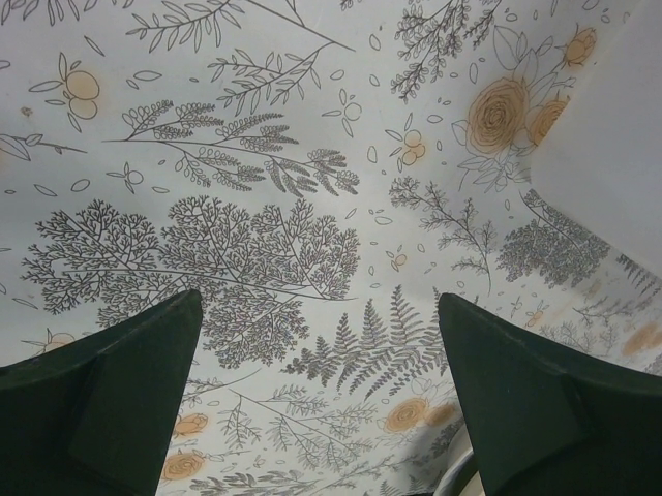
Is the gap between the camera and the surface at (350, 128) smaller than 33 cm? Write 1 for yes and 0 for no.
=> 1
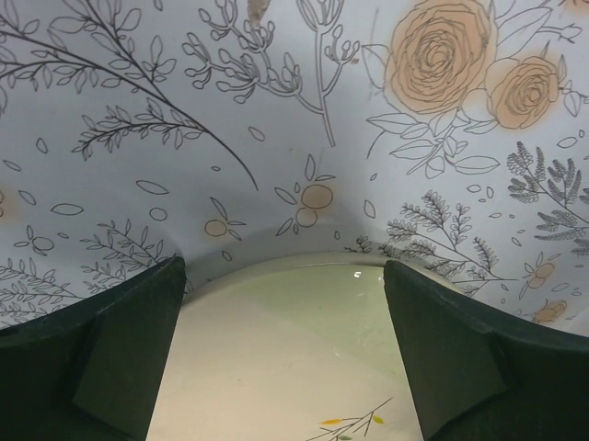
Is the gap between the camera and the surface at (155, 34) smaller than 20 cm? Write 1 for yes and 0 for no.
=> 1
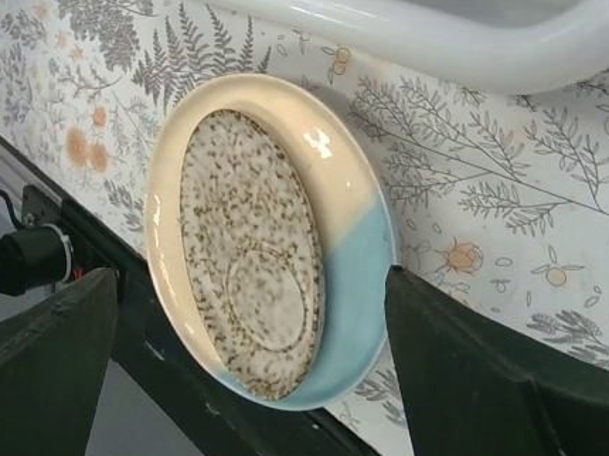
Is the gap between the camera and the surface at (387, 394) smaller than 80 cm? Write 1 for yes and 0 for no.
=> 1
